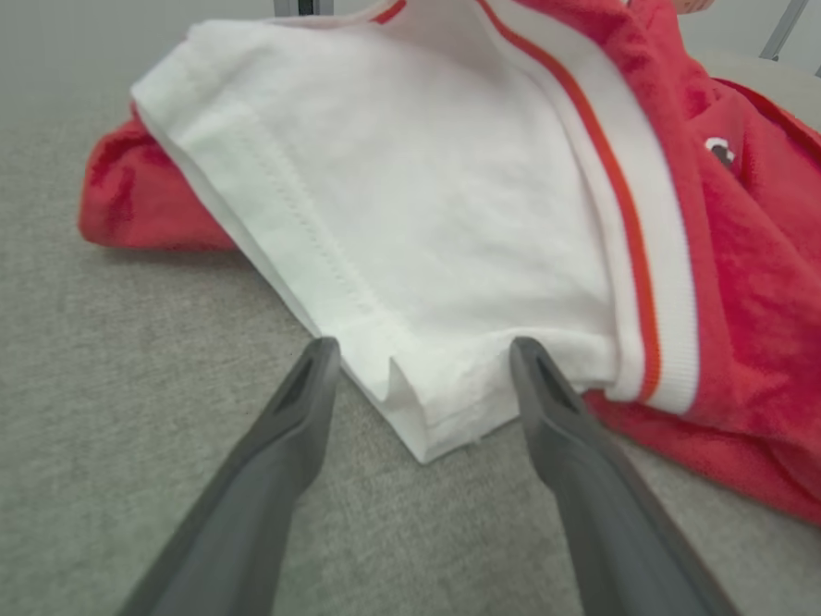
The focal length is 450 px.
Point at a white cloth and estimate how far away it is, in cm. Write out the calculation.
Pixel: (368, 144)
Opposite edges: (293, 311), (552, 98)
Span in pixels = √((552 − 293)² + (311 − 98)²) = 335 px
Real span ≈ 9.1 cm
Distance = focal length × real span ÷ span in pixels = 450 × 9.1 ÷ 335 = 12.2 cm
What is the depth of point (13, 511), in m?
0.086
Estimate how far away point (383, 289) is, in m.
0.117
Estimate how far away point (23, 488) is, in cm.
8.9
